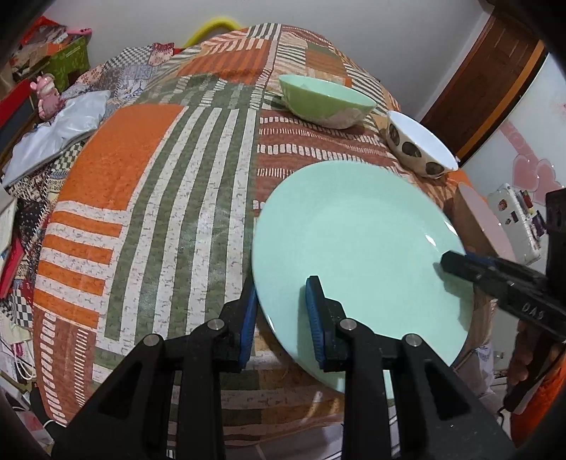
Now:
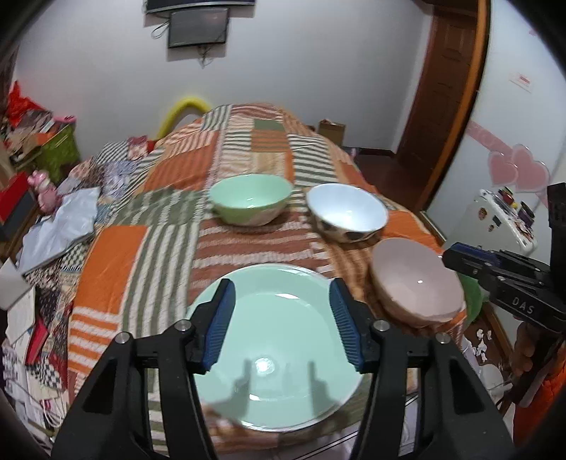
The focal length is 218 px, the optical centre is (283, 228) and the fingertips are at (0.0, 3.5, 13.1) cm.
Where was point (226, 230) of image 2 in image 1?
[297, 123]
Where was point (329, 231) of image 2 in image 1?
[410, 156]
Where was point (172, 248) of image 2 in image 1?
[222, 129]
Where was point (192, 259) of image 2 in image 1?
[253, 143]
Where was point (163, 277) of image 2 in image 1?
[208, 161]
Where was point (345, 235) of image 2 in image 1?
[424, 165]
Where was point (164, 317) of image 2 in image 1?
[209, 214]
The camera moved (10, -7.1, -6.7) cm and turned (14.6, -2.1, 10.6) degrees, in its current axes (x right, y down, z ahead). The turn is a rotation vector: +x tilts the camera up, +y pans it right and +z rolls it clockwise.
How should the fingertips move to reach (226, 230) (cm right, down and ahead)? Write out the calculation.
Same point in image 1: (297, 123)
Lens distortion: small
Corrected for the turn = (297, 123) rotated by (-14.6, 2.1, -10.6) degrees = (290, 183)
Parallax in x = 290 − 226 = 64 px
Pixels from centre = 290 − 283 = 7 px
Depth = (focal length × move right − pixels from centre × move ahead) / parallax = (218 × 10 − 7 × (-6.7)) / 64 = (2180 − (-46.9)) / 64 = 2226.9 / 64 = 34.8 cm
Right of the camera ≈ -9.3 cm
Down from the camera ≈ 0.4 cm
Offset = (right, down, depth) − fingertips = (-9.3, 0.4, 34.8) − (0.0, 3.5, 13.1) = (-9.3, -3.1, 21.7) cm
Would closing now pinch that exact spot? no
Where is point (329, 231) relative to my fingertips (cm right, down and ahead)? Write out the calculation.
Same point in image 1: (410, 156)
Lens distortion: too large to triangulate
Estimated depth ≈ 34.0 cm
Right of the camera = (x − centre x) × depth / focal length = (329 − 283) × 34.0 / 218 = 7.2 cm
Down from the camera = (y − centre y) × depth / focal length = (231 − 228) × 34.0 / 218 = 0.5 cm
Offset = (right, down, depth) − fingertips = (7.2, 0.5, 34.0) − (0.0, 3.5, 13.1) = (7.2, -3.0, 20.9) cm
Would closing now pinch that exact spot? no
